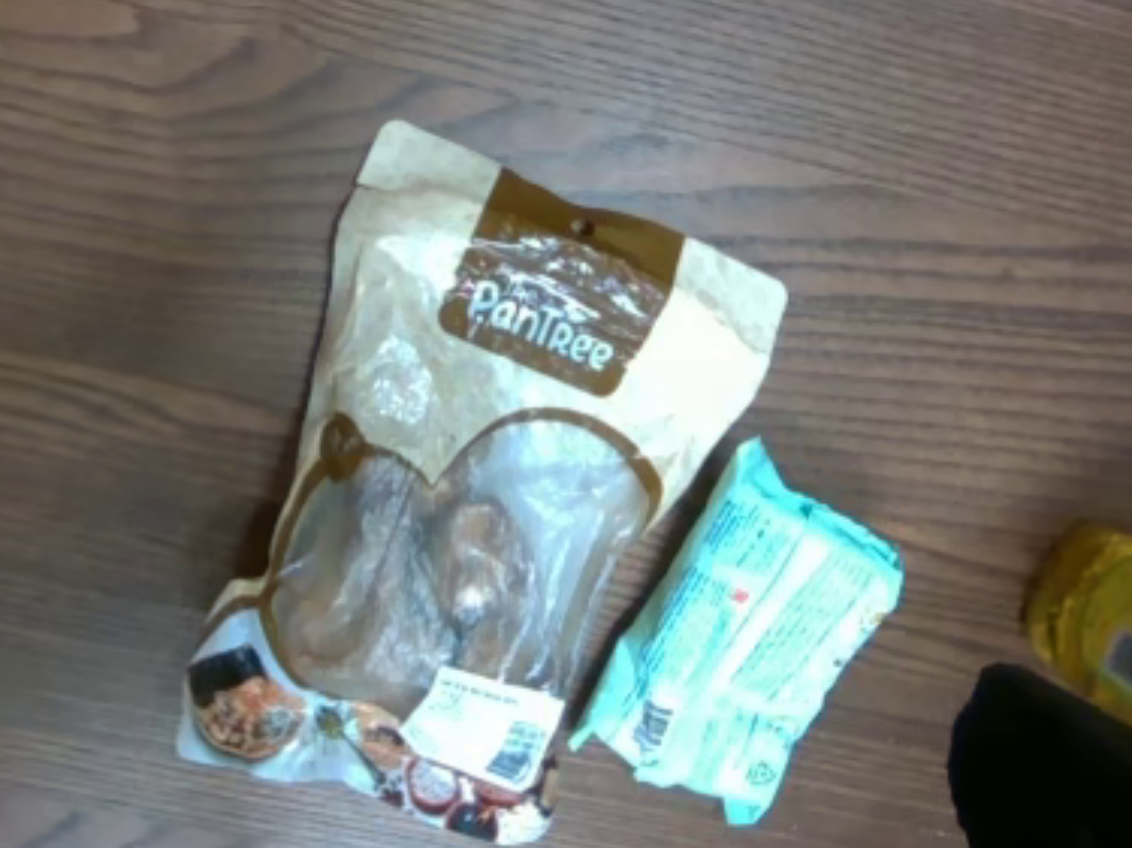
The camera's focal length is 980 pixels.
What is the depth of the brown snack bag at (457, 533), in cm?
33.9
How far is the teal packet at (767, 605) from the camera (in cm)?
35.2
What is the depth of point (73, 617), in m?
0.350
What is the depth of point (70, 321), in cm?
34.0
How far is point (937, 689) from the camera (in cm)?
37.7
